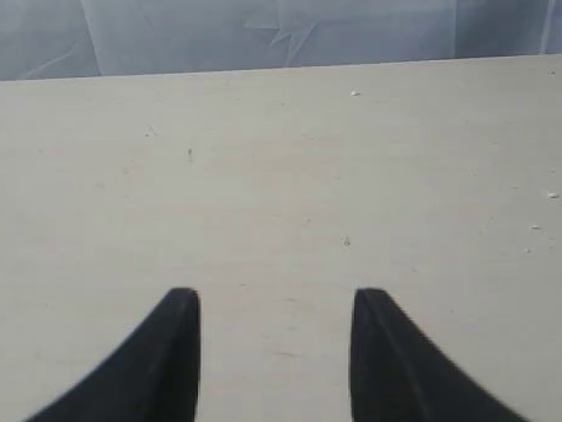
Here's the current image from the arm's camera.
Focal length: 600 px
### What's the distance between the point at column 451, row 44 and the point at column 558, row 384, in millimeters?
570 millimeters.

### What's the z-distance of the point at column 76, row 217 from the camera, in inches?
18.3 inches.

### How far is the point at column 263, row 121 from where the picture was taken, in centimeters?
59.0 centimeters.

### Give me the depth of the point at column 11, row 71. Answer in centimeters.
86.2 centimeters.

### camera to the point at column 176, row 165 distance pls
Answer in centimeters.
52.7 centimeters.

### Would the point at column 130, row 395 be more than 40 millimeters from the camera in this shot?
Yep.

